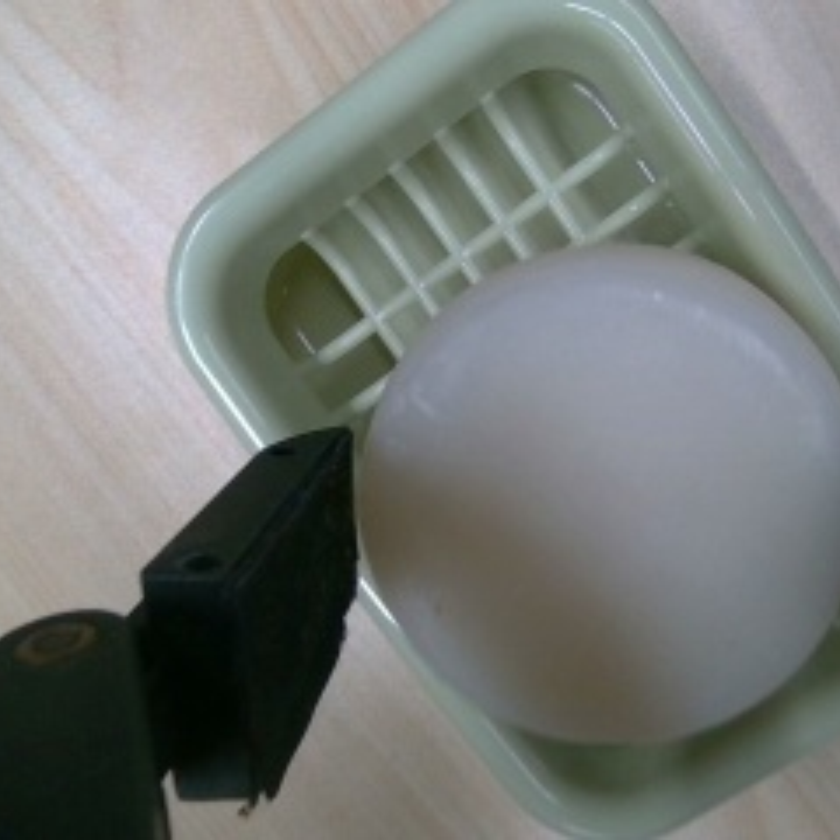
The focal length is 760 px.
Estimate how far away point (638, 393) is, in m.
0.075
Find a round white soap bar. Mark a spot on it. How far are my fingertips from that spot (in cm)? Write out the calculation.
Where the fingertips would meet: at (590, 463), depth ≈ 11.2 cm
Round white soap bar: at (610, 502), depth ≈ 7.6 cm
Forward = object depth - fingertip depth = 7.6 - 11.2 = -3.6 cm
Right of the fingertips ≈ -0.1 cm
Down from the fingertips ≈ 0.2 cm
Distance = √(forward² + right² + down²) = √((-3.6)² + (-0.1)² + 0.2²) = 3.6 cm
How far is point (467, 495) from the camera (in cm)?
7.7
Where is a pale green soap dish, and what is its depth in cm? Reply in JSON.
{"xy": [530, 138], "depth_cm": 12.4}
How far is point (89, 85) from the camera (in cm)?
14.0
